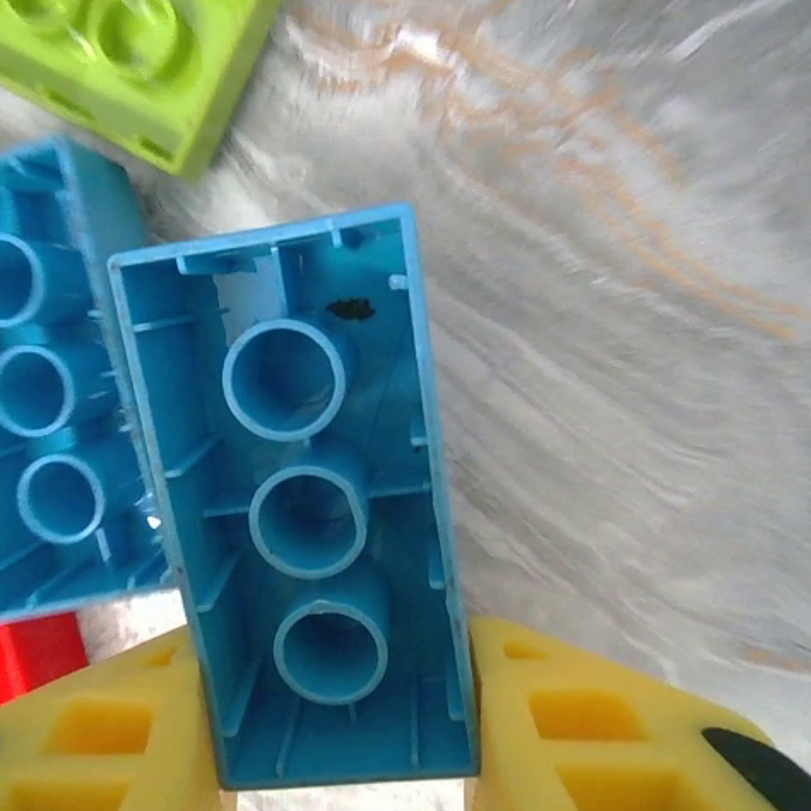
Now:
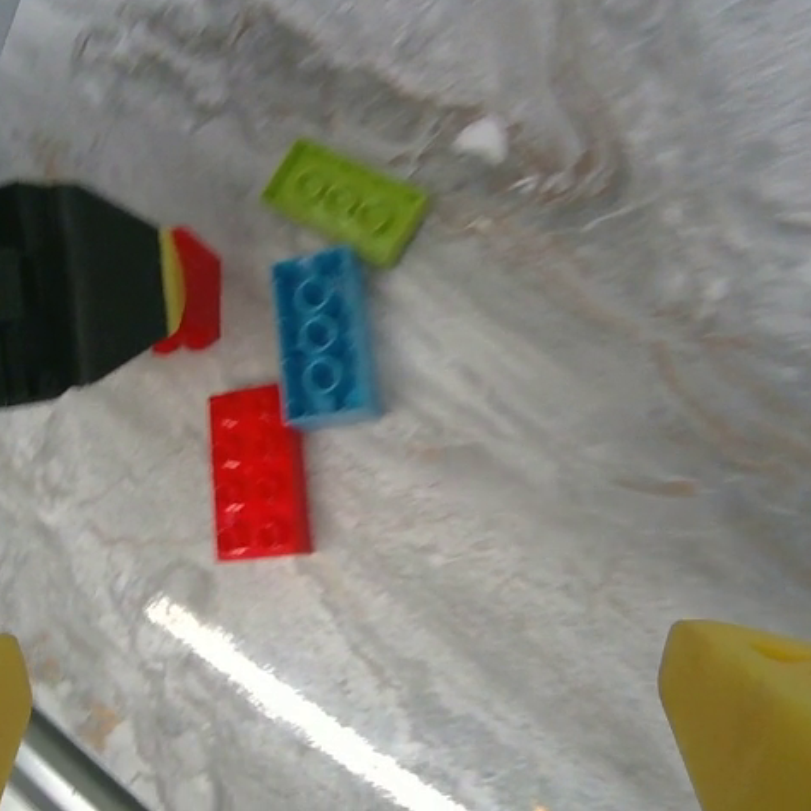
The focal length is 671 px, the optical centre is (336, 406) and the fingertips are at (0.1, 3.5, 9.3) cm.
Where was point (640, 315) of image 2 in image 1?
[803, 279]
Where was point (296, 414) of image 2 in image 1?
[16, 599]
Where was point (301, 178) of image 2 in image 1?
out of view
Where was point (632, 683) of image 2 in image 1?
out of view
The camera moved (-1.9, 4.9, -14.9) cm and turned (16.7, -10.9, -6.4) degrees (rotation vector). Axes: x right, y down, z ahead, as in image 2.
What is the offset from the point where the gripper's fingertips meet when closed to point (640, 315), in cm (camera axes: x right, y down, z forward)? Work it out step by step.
Same point in image 1: (803, 279)
Lens distortion: small
Corrected for the turn = (803, 279) rotated by (-16.7, 10.9, 6.4) degrees = (1026, 542)
Disparity in x = 1026 - 640 = 386 px
Pixels from centre = 1026 - 336 = 690 px
Depth = (focal length × move right - pixels from centre × move ahead) / disparity = (671 × (-1.9) - 690 × (-14.9)) / 386 = (-1274.9 - (-10281)) / 386 = 9006.1 / 386 = 23.3 cm
Right of the camera = (x - centre x) × depth / focal length = (640 - 336) × 23.3 / 671 = 10.6 cm
Down from the camera = (y - centre y) × depth / focal length = (315 - 406) × 23.3 / 671 = -3.2 cm
Offset = (right, down, depth) - fingertips = (10.6, -3.2, 23.3) - (0.1, 3.5, 9.3) = (10.5, -6.7, 14.0) cm
Between the fingers? no
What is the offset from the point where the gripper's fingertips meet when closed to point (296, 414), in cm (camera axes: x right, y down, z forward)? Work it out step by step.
Same point in image 1: (16, 599)
Lens distortion: small
Corrected for the turn = (16, 599) rotated by (-16.7, 10.9, 6.4) degrees = (101, 778)
Disparity in y = 778 - 414 = 364 px
Pixels from centre = 778 - 406 = 372 px
Depth = (focal length × move down - pixels from centre × move ahead) / disparity = (671 × 4.9 - 372 × (-14.9)) / 364 = (3287.9 - (-5542.8)) / 364 = 8830.7 / 364 = 24.3 cm
Right of the camera = (x - centre x) × depth / focal length = (296 - 336) × 24.3 / 671 = -1.4 cm
Down from the camera = (y - centre y) × depth / focal length = (414 - 406) × 24.3 / 671 = 0.3 cm
Offset = (right, down, depth) - fingertips = (-1.4, 0.3, 24.3) - (0.1, 3.5, 9.3) = (-1.5, -3.2, 15.0) cm
Between the fingers? no
